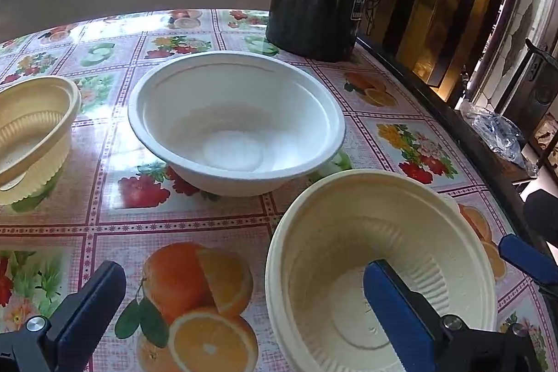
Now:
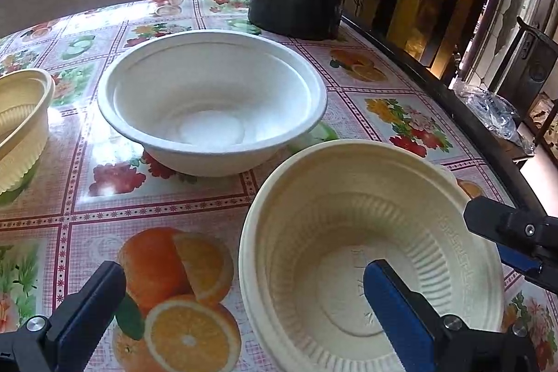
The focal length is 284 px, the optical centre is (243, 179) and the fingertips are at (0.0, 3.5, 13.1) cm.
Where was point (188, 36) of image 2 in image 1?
[212, 56]
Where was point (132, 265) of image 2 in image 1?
[157, 277]
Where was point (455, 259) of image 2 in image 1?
[454, 281]
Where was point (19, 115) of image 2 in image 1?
[40, 120]
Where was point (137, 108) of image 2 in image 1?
[163, 125]
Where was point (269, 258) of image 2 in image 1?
[289, 276]
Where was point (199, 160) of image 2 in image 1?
[223, 182]
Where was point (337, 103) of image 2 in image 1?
[350, 128]
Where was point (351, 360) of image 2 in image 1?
[358, 370]
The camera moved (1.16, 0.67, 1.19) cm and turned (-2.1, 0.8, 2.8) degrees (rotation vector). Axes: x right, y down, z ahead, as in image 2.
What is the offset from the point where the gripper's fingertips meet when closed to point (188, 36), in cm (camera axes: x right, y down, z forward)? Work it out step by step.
In image 1: (212, 56)
Lens distortion: too large to triangulate
Depth by eye ≈ 21.2 cm
Right of the camera ≈ -4.6 cm
Down from the camera ≈ -12.0 cm
From the fingertips = (right, down, depth) − fingertips = (-4.6, -12.0, 21.2) − (0.0, 3.5, 13.1) = (-4.6, -15.5, 8.1) cm
Between the fingers? no
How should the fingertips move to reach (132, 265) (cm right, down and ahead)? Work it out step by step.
In image 1: (157, 277)
Lens distortion: too large to triangulate
Depth by eye ≈ 14.3 cm
Right of the camera ≈ -6.1 cm
Down from the camera ≈ 4.7 cm
From the fingertips = (right, down, depth) − fingertips = (-6.1, 4.7, 14.3) − (0.0, 3.5, 13.1) = (-6.1, 1.2, 1.2) cm
Between the fingers? no
